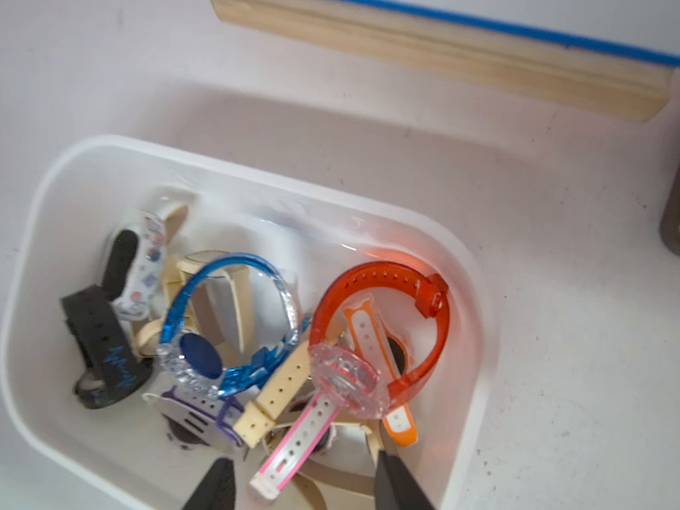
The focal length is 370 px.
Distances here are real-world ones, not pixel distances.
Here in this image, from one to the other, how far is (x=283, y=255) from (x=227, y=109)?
0.334 ft

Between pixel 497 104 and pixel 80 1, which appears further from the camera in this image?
pixel 80 1

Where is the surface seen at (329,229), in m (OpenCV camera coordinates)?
(-0.008, -0.014, 0.221)

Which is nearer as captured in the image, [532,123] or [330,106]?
[532,123]

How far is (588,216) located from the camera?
0.20 m

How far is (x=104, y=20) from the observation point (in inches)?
10.70

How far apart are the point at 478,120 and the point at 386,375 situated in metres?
0.14

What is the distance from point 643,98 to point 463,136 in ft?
0.25

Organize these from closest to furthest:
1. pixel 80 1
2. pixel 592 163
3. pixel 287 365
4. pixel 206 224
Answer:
pixel 287 365
pixel 592 163
pixel 206 224
pixel 80 1

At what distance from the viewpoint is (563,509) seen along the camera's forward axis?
19.7cm

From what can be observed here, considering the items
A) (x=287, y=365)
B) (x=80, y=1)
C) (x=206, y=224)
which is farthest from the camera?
(x=80, y=1)

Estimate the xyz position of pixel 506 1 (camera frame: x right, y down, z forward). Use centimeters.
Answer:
(7.2, -10.3, 17.0)

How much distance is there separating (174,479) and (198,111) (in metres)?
0.21

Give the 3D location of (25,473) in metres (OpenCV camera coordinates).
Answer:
(-0.243, 0.158, 0.257)

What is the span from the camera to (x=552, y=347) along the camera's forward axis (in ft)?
0.67

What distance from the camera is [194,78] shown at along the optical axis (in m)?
0.25

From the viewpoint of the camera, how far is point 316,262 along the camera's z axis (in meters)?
0.23

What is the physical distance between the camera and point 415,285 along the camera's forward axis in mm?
198

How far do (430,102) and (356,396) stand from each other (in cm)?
16.0

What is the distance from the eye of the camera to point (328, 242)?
0.23 meters

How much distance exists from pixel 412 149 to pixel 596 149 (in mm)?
94

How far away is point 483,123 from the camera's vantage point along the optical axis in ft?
0.71
